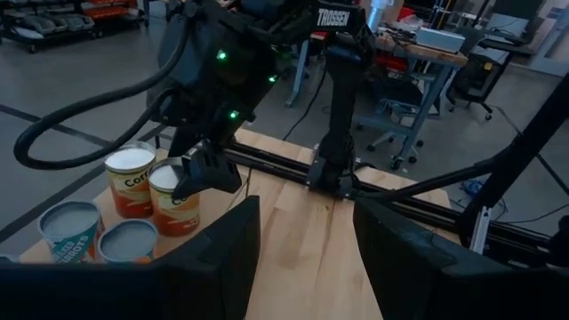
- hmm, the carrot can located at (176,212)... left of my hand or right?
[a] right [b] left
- b
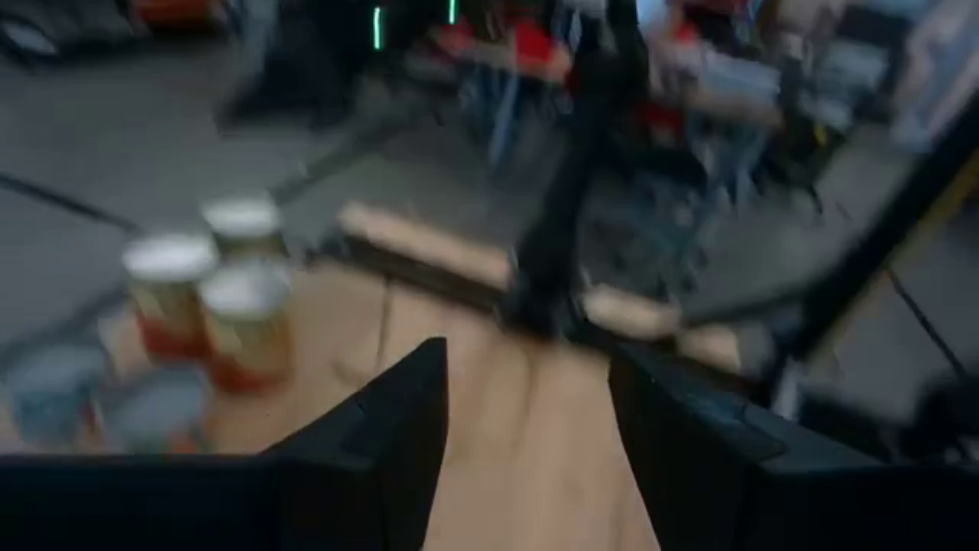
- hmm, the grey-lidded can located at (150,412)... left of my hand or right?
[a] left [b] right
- a
